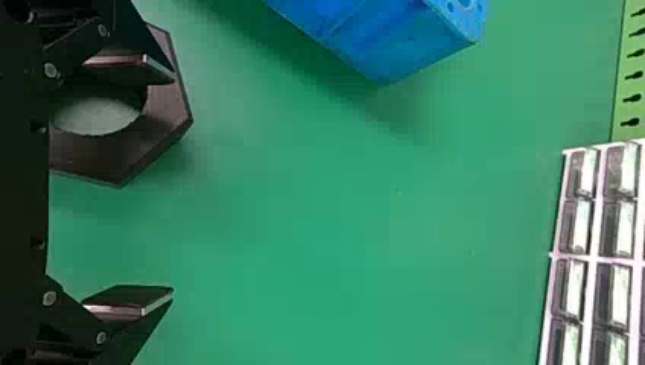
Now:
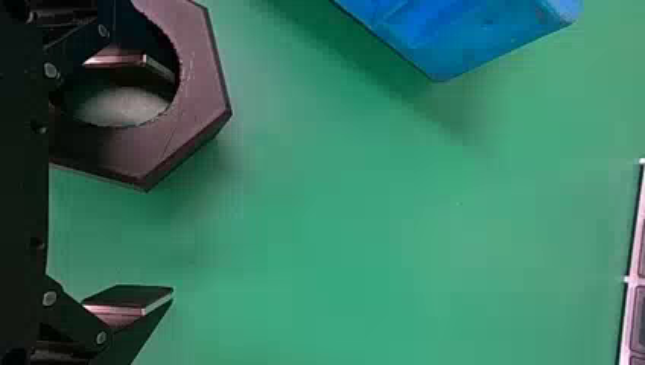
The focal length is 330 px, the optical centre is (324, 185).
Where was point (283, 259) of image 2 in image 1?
[244, 244]
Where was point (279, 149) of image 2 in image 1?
[237, 149]
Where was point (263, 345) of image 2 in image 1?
[228, 320]
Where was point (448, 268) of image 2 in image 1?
[392, 249]
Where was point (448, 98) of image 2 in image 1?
[390, 100]
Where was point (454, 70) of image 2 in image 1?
[391, 77]
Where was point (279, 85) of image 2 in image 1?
[236, 93]
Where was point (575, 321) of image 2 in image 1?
[507, 292]
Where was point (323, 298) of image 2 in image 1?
[280, 278]
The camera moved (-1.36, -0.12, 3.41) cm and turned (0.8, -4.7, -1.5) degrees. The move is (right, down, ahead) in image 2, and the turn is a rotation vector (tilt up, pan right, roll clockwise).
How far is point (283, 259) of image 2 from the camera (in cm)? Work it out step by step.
Same point in image 1: (244, 244)
Lens distortion: small
Without the rotation = (244, 244) rotated by (-0.8, 4.7, 1.5) degrees = (270, 246)
Parallax in x = 270 − 283 = -13 px
Pixels from centre = 270 − 324 = -54 px
Depth = (focal length × move right − pixels from centre × move ahead) ÷ parallax = (330 × (-1.36) − (-54) × 3.41) ÷ (-13) = (-448.8 − (-184.14)) ÷ (-13) = -264.66 ÷ (-13) = 20.4 cm
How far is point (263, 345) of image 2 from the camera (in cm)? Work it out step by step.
Same point in image 1: (228, 320)
Lens distortion: small
Without the rotation = (228, 320) rotated by (-0.8, 4.7, 1.5) degrees = (253, 320)
Parallax in y = 320 − 345 = -25 px
Pixels from centre = 320 − 185 = 135 px
Depth = (focal length × move down − pixels from centre × move ahead) ÷ parallax = (330 × (-0.12) − 135 × 3.41) ÷ (-25) = (-39.6 − 460.35) ÷ (-25) = -499.95 ÷ (-25) = 20.0 cm
